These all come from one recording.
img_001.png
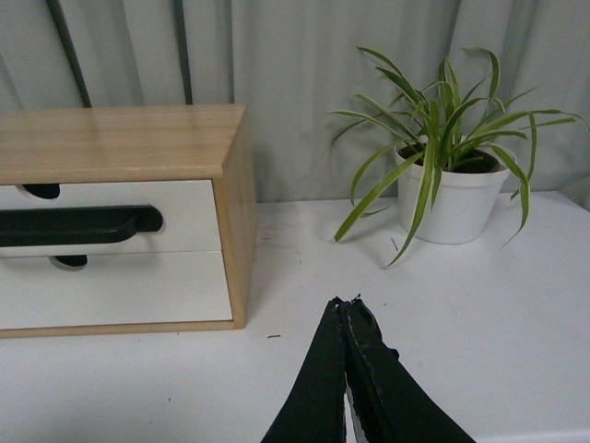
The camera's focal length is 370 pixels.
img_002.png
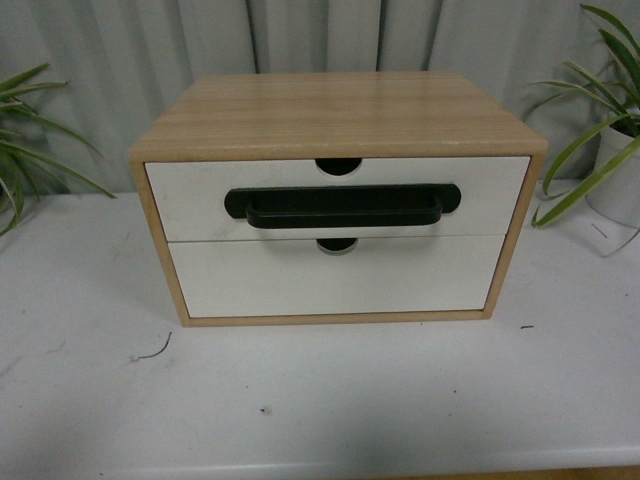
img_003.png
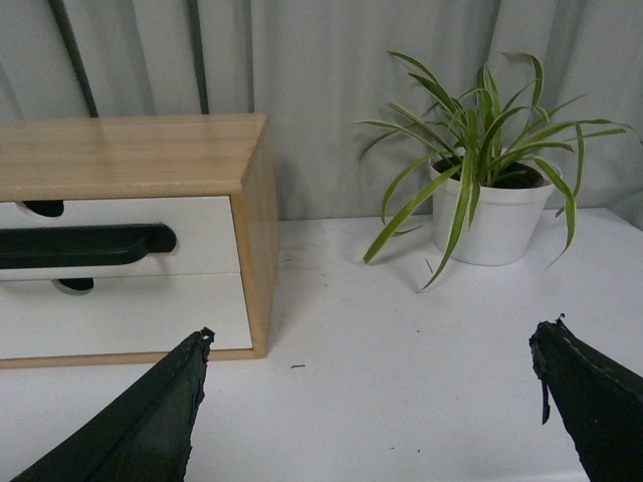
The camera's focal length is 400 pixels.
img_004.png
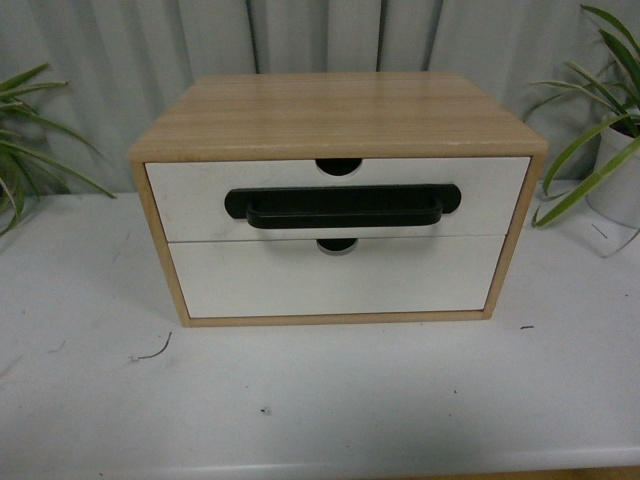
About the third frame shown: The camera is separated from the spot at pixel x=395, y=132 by sixty-one centimetres.
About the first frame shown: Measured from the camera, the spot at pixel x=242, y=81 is fifty-seven centimetres away.
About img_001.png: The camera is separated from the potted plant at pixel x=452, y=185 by fifty-one centimetres.
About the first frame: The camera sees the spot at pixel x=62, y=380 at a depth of thirty-eight centimetres.
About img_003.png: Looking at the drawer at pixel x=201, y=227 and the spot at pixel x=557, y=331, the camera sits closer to the spot at pixel x=557, y=331.
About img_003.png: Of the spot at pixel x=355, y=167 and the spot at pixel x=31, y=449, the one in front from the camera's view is the spot at pixel x=31, y=449.
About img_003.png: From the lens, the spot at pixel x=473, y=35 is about fifty-seven centimetres away.
